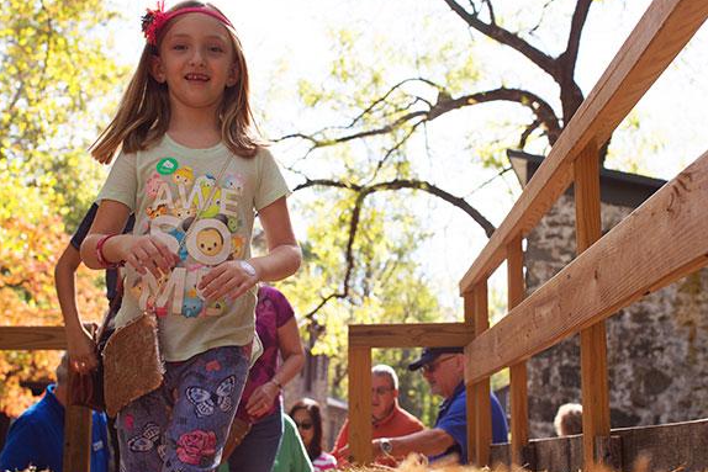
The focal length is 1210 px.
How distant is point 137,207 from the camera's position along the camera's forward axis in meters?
3.34

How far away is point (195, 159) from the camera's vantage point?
3.26 meters

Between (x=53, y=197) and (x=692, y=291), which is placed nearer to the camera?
(x=692, y=291)

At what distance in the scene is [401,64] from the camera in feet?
63.3

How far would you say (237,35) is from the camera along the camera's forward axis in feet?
11.2

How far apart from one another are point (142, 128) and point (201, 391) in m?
0.80

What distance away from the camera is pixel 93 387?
3422 millimetres

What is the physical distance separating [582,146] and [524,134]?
1599 cm

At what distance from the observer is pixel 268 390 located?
183 inches

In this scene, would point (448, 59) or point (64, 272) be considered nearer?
point (64, 272)

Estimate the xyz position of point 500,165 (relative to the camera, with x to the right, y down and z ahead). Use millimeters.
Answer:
(2318, -1115, 19175)

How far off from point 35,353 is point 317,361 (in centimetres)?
2373

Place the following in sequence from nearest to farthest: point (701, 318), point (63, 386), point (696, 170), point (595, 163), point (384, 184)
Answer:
point (696, 170) → point (595, 163) → point (63, 386) → point (701, 318) → point (384, 184)

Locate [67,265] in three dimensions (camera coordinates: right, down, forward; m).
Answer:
(-0.85, 0.09, 3.60)

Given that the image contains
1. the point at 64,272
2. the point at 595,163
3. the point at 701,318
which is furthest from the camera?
the point at 701,318

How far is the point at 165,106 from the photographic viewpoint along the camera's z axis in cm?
345

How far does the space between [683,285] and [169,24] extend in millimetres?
10411

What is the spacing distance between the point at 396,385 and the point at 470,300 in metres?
1.73

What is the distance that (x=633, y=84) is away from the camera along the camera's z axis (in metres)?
2.47

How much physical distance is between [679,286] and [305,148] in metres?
7.87

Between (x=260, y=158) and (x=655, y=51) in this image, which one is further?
(x=260, y=158)

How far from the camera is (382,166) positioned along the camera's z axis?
19186 millimetres

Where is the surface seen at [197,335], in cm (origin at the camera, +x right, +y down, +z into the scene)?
(-40, 26, 313)
